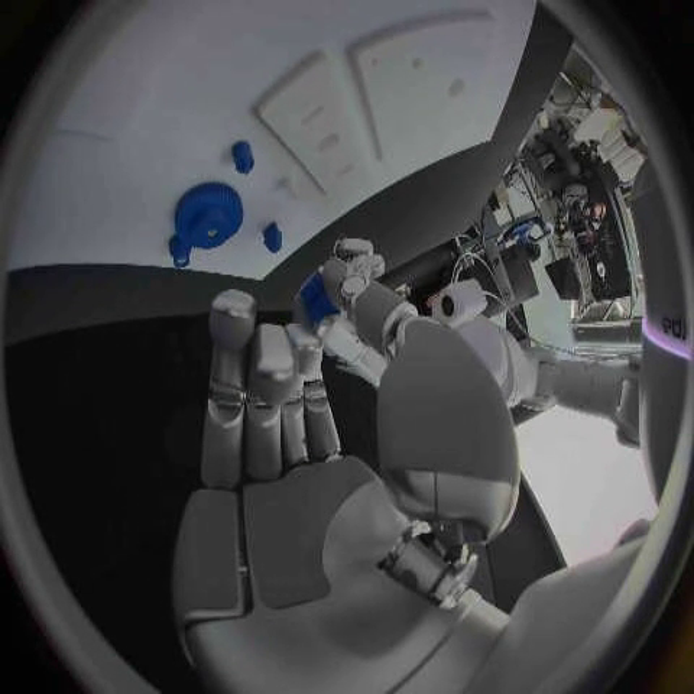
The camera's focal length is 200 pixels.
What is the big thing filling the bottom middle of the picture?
It is a grey robotic hand with its palm and fingers showing.
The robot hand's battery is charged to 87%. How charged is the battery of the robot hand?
The robot hand's battery is at 87%.
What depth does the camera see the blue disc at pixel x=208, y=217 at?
~120 millimeters
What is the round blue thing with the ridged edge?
It looks like a blue plastic gear or ridged disc.
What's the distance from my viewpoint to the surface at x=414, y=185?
~231 millimeters
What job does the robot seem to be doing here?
It seems to be handling blue plastic parts at a white work surface.
